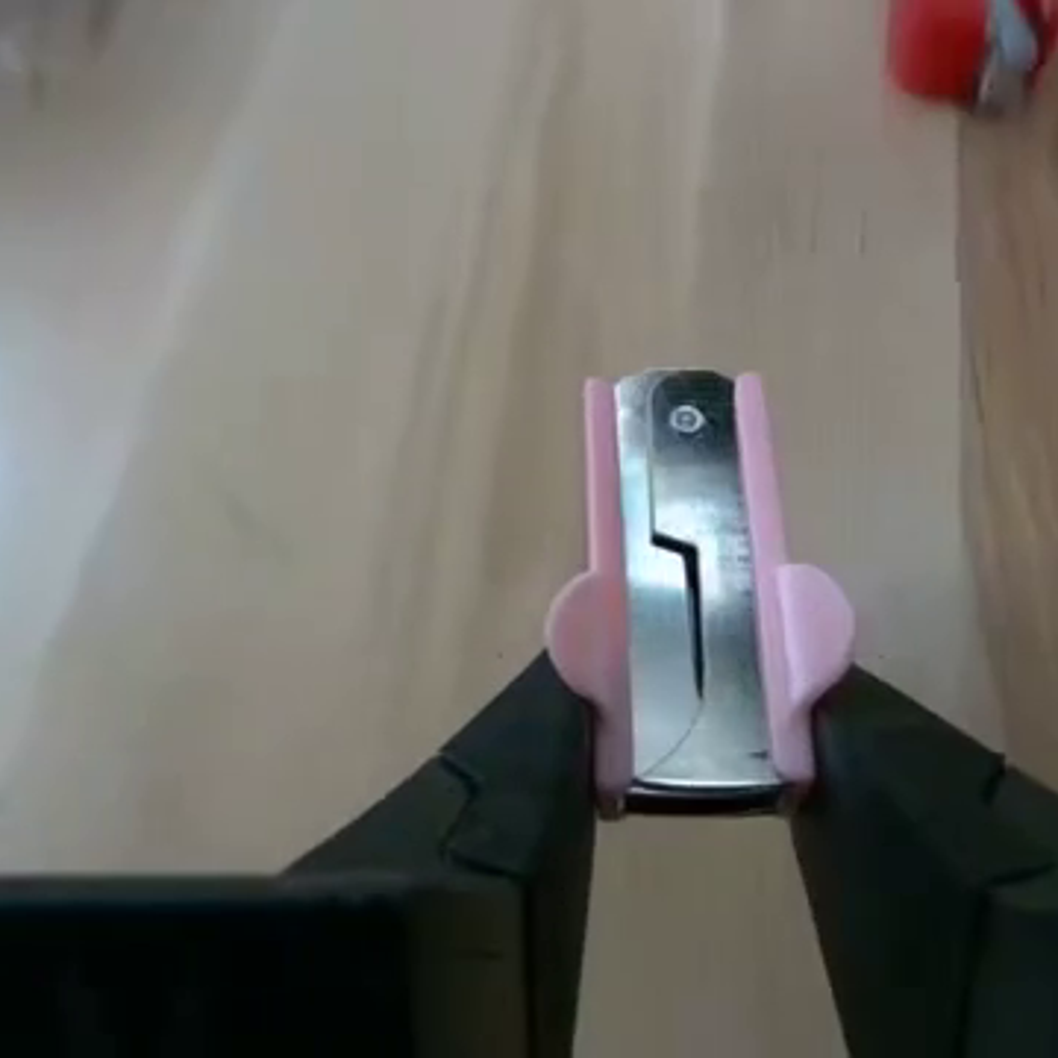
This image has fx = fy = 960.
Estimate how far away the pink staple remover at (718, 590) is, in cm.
10.1
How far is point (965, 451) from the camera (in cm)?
14.7
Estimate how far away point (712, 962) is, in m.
0.12
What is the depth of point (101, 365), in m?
0.17
